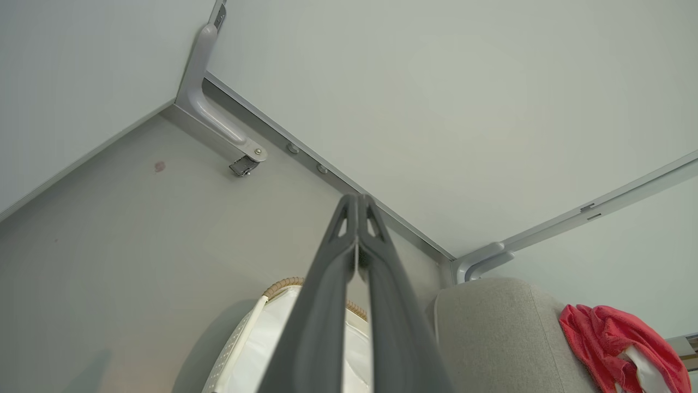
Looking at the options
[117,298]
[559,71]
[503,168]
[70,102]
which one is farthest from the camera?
[503,168]

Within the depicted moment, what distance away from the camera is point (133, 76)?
35.3 cm

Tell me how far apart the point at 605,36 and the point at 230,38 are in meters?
0.730

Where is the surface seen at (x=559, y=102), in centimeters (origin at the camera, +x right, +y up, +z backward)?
(44.0, 17.9, -54.6)

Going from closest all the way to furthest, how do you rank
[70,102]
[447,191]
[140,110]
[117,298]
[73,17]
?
[73,17] → [70,102] → [117,298] → [140,110] → [447,191]

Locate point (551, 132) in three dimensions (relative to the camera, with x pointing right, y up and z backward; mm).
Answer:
(456, 125, -592)

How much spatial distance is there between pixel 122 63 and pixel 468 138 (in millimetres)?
650

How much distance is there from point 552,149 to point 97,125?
87.0 centimetres

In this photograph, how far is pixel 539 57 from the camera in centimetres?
49.7

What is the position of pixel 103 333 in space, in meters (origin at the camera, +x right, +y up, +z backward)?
(-0.343, -0.203, -0.347)

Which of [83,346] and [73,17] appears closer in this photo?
[73,17]

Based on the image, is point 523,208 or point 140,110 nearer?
point 140,110

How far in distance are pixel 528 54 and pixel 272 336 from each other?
68.5cm

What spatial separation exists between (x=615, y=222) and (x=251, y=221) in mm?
982

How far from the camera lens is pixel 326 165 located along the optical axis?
2.455 feet

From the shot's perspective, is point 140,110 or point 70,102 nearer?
point 70,102

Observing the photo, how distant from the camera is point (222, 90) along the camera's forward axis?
0.651 m

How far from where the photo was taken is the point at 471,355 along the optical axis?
509 mm

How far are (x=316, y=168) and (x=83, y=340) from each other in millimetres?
613

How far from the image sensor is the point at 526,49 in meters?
0.494

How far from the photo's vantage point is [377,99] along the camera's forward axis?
1.981ft

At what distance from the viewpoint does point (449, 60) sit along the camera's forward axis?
1.731 ft

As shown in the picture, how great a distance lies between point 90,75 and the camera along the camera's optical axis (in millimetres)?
278
